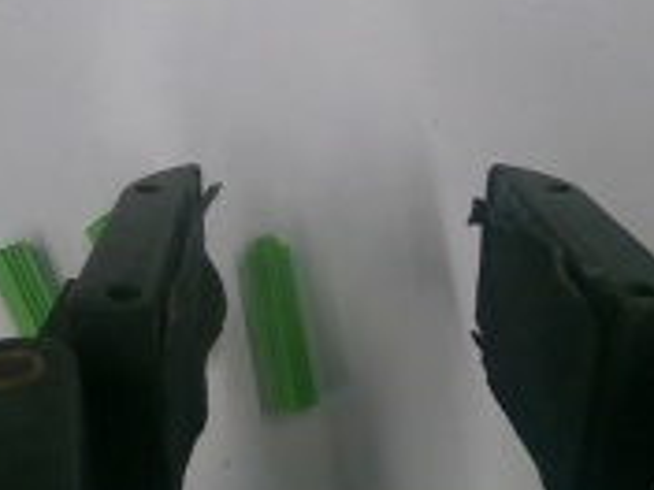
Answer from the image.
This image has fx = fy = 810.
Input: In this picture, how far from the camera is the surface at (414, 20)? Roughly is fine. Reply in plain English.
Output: The surface at (414, 20) appears at a camera distance of 0.12m.
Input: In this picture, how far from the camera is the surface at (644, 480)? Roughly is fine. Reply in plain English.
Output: The surface at (644, 480) appears at a camera distance of 0.07m.
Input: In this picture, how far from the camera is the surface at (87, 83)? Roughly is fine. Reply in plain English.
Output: The surface at (87, 83) appears at a camera distance of 0.12m.
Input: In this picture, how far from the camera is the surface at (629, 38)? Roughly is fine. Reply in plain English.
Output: The surface at (629, 38) appears at a camera distance of 0.12m.
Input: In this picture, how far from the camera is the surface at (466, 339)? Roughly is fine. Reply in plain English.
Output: The surface at (466, 339) appears at a camera distance of 0.12m.
